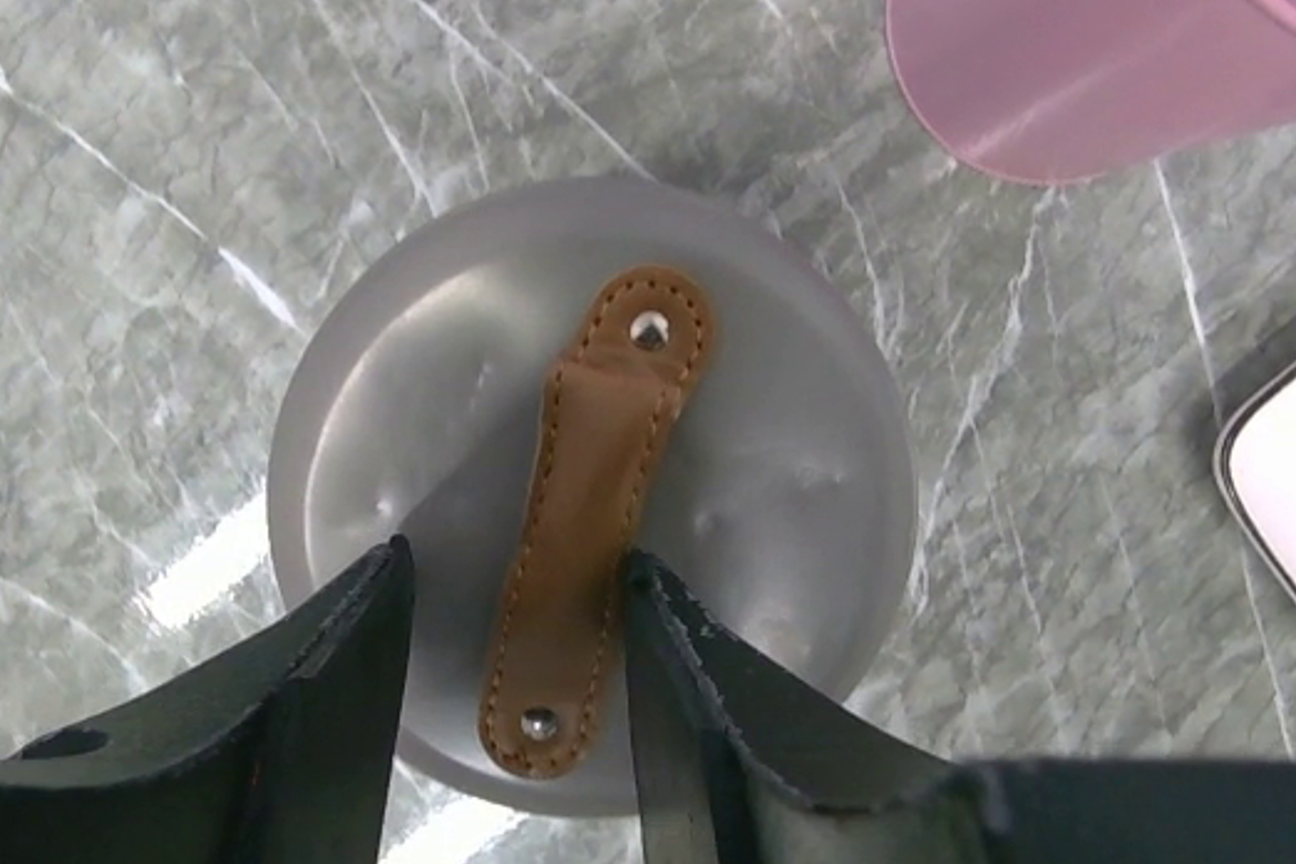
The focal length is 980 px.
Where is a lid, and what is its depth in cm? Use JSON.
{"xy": [388, 423], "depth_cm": 14.8}
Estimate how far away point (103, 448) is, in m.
0.310
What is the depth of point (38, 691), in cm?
31.9
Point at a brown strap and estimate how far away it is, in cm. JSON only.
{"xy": [597, 475], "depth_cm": 13.8}
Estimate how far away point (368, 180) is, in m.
0.302
